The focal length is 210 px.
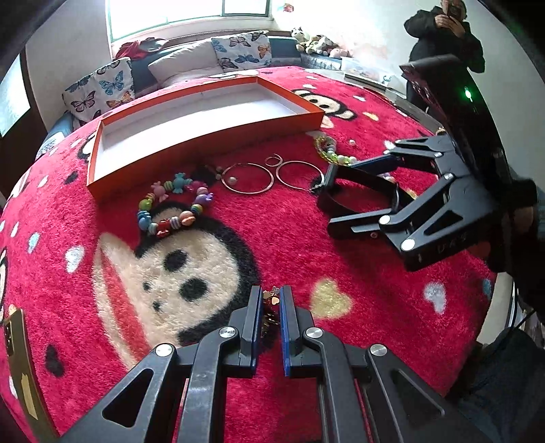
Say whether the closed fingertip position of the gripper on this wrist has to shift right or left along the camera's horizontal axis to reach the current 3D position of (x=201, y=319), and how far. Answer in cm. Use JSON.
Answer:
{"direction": "left", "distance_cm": 4.5}

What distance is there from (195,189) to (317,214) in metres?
0.107

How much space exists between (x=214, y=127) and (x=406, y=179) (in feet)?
0.833

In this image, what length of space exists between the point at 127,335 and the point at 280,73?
23.51 inches

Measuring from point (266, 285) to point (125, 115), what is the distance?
1.127ft

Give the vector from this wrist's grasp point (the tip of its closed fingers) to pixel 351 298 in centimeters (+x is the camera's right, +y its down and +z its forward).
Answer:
(5.5, 0.8, 0.4)

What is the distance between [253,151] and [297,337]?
0.201 m

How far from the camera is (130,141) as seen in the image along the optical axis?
0.723ft

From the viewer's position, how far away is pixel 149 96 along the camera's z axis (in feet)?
1.106

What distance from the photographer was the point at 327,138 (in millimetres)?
243

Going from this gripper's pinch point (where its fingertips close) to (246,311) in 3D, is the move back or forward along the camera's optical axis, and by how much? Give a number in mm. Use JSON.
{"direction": "back", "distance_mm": 36}

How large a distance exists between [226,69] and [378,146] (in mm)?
1779

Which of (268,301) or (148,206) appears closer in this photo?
(268,301)

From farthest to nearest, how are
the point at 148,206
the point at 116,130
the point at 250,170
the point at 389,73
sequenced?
the point at 389,73
the point at 116,130
the point at 250,170
the point at 148,206

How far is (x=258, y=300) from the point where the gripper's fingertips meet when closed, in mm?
29

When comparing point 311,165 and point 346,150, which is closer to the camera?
point 311,165

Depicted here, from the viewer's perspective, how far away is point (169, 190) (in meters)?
0.173

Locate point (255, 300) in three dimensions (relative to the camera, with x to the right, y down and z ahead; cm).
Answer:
(-0.9, 3.2, 10.1)

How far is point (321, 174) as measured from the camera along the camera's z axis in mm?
207

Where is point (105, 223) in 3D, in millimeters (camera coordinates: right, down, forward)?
(-158, -12, 151)

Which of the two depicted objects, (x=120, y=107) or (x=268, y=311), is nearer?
(x=268, y=311)

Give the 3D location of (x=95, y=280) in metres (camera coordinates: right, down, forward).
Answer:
(-0.146, 0.036, 0.123)

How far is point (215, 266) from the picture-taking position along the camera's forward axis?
141mm

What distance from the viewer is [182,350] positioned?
66mm

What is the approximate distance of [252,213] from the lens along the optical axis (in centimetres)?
16.8

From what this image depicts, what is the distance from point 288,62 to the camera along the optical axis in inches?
65.52

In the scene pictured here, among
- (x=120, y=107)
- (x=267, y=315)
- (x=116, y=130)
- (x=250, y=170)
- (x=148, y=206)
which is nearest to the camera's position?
(x=267, y=315)
